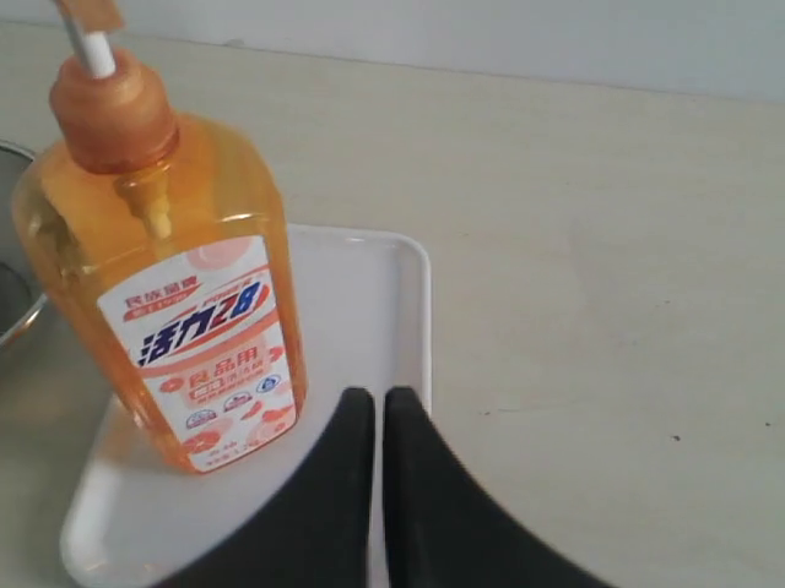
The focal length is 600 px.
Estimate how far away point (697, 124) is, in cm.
62.9
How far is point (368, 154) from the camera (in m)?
0.572
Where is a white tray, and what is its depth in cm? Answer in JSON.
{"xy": [142, 520], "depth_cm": 34.8}
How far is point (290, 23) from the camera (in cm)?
65.1
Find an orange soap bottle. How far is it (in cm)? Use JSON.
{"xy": [149, 214], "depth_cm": 21.2}
